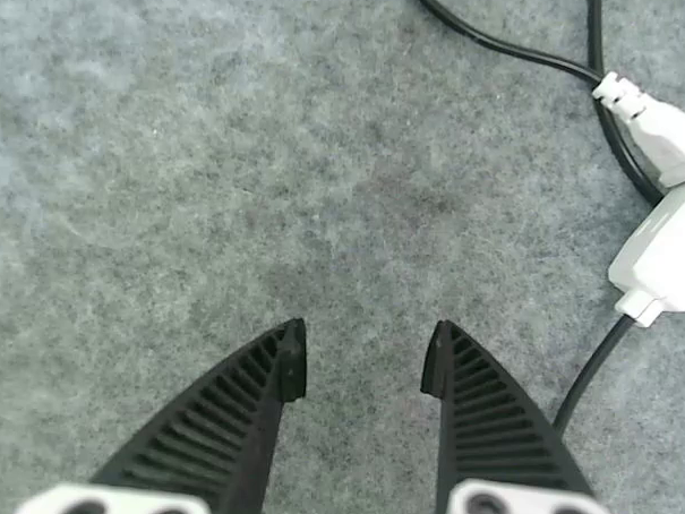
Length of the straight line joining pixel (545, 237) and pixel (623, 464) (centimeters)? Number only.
7.0

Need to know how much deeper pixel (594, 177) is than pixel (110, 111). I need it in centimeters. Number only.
2.5

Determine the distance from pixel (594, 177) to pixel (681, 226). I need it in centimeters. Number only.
3.1

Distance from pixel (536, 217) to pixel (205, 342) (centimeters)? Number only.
10.2

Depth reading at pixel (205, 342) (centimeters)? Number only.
13.5

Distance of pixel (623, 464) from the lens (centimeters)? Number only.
15.4

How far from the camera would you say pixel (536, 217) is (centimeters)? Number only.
15.5

